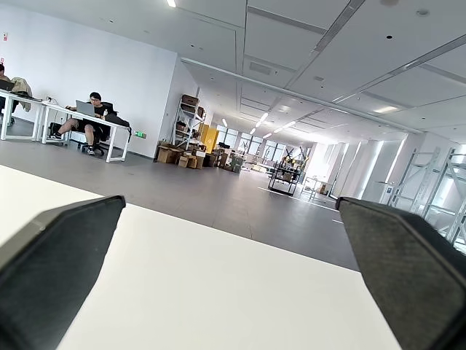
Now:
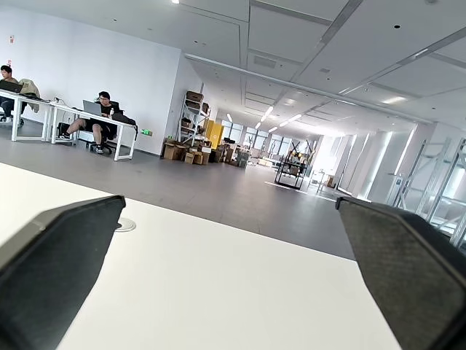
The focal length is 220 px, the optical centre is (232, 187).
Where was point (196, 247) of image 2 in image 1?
[183, 252]
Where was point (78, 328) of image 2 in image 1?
hidden
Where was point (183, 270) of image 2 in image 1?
[166, 277]
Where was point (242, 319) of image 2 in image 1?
[227, 330]
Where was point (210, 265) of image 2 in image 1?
[196, 271]
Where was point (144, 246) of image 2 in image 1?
[126, 250]
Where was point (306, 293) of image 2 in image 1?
[296, 302]
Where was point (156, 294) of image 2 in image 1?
[134, 303]
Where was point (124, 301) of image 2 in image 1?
[98, 310]
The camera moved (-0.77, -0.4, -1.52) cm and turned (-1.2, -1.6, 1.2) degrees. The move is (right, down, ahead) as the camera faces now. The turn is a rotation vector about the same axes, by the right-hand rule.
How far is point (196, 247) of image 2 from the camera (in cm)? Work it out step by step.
In image 1: (183, 252)
Lens distortion: small
Corrected for the turn = (183, 252) rotated by (1.2, 1.6, -1.2) degrees = (191, 248)
Parallax in x = 191 − 196 = -5 px, too small to triangulate
Depth by eye ≈ 40.4 cm
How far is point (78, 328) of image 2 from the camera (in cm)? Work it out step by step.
In image 1: hidden, so can't triangulate
Depth by eye ≈ 20.2 cm
